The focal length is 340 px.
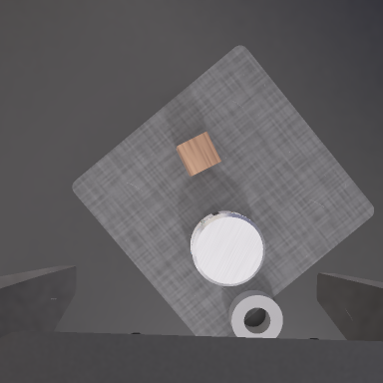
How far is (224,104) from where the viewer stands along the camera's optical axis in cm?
41.9

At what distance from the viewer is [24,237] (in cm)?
40.8

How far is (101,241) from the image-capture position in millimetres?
415

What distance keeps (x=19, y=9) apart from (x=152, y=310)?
399 mm

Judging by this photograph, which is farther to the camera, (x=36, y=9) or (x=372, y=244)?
(x=372, y=244)

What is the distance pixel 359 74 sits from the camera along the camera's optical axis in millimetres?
429

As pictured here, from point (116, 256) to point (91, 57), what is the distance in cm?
24.4

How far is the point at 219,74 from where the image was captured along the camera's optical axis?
1.367 feet

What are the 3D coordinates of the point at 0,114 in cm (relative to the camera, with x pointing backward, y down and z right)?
(-40.1, -9.3, -23.1)

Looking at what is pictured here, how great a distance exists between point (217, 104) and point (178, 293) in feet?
0.78

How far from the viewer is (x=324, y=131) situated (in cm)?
42.9

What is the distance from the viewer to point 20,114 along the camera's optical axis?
402mm

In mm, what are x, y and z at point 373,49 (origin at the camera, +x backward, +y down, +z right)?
(-429, -174, 222)

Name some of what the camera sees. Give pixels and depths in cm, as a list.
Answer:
- can (227,248): 39.0 cm
- cube (197,153): 38.2 cm

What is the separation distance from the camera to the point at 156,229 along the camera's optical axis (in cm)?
41.9
